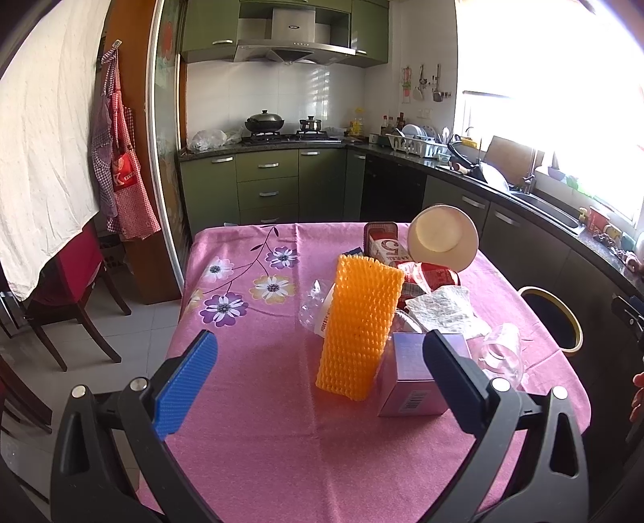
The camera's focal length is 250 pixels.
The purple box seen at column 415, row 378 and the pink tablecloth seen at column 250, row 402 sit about 16.8 centimeters from each other.
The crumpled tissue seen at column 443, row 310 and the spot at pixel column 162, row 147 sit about 145.9 centimeters from each other.
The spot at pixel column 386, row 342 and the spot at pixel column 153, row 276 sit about 143.0 centimeters from each other.
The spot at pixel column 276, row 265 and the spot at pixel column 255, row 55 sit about 205.6 centimeters from each other.
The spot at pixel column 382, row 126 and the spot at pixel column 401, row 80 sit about 51.0 centimeters from each other.
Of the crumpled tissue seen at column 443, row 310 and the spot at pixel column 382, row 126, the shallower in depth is the crumpled tissue seen at column 443, row 310.
